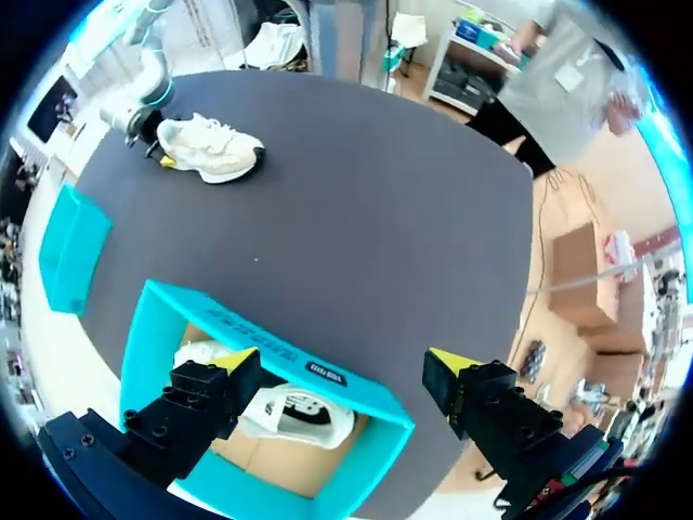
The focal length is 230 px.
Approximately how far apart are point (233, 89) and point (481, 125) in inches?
36.06

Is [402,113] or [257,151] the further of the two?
[402,113]

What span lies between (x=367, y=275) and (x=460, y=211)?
9.28 inches

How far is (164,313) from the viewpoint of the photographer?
0.866 ft

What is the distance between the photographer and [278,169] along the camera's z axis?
1.354 feet

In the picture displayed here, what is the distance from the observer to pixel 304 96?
1.541 feet

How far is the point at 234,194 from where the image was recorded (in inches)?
15.65

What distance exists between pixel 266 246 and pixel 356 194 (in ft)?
0.61

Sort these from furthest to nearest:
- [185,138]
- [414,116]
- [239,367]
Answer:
[414,116] > [185,138] > [239,367]

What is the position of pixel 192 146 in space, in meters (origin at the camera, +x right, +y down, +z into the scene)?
(-0.299, -0.233, 0.332)

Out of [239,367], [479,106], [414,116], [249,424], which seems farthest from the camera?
[479,106]

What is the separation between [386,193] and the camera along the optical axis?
0.41 metres

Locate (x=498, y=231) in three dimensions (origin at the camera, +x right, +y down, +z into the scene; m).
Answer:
(0.331, -0.073, 0.408)

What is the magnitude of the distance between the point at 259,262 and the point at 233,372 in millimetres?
309

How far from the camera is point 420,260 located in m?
0.39

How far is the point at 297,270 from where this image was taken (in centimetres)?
37.0

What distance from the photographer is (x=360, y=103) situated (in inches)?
18.47

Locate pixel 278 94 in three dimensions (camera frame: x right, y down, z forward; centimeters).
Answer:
(-17.6, -45.7, 47.1)

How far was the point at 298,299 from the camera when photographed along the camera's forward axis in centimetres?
36.0

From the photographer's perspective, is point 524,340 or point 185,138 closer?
point 185,138

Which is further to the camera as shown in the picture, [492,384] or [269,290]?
[269,290]

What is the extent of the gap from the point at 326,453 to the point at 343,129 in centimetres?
64.3

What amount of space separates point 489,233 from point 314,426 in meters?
0.47
